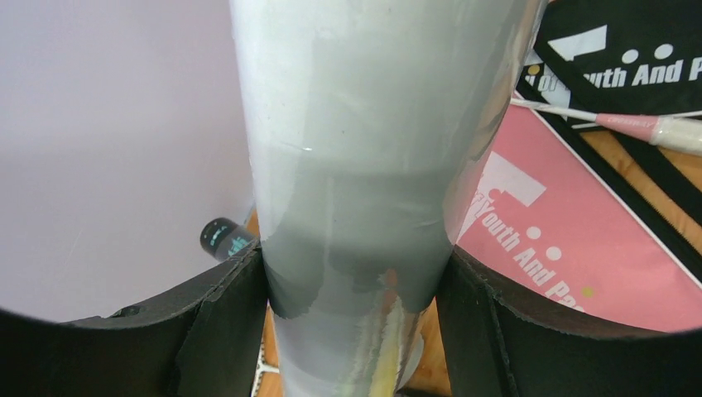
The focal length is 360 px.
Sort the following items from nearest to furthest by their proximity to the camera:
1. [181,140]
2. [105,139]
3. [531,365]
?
[531,365] → [105,139] → [181,140]

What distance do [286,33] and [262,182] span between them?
39mm

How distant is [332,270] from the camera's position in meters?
0.10

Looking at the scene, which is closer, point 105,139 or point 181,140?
point 105,139

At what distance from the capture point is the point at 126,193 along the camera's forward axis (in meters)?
0.55

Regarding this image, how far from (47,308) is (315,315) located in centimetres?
63.9

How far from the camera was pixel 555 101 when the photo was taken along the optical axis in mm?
365

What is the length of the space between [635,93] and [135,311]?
0.41 meters

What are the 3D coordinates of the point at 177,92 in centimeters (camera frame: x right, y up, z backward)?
(-27.5, 16.8, -54.2)

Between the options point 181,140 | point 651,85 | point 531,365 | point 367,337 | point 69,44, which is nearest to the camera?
point 531,365

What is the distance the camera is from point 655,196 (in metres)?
0.30

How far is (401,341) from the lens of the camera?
0.420ft

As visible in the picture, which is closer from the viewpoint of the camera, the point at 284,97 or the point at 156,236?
the point at 284,97

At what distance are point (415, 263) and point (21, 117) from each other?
57.1 centimetres

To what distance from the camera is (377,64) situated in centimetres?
6.2

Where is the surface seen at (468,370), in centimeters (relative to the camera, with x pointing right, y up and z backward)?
(3.1, -4.8, -10.0)

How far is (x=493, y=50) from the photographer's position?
0.211 ft

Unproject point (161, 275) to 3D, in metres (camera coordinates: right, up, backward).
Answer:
(-0.349, -0.130, -0.632)

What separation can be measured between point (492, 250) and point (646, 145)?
0.16 metres

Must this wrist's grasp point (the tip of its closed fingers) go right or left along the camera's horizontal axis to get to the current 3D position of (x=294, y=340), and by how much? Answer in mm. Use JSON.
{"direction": "left", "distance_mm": 22}

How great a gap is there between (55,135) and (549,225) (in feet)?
1.98

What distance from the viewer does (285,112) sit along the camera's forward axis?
2.83 inches

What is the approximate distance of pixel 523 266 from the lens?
0.32 m

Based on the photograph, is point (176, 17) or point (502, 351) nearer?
point (502, 351)

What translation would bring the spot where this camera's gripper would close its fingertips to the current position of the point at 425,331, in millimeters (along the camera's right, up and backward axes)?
(77, -128, -250)

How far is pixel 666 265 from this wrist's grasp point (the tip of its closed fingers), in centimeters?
26.6

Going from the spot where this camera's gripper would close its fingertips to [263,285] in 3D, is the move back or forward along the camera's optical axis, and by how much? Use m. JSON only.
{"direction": "back", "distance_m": 0.025}
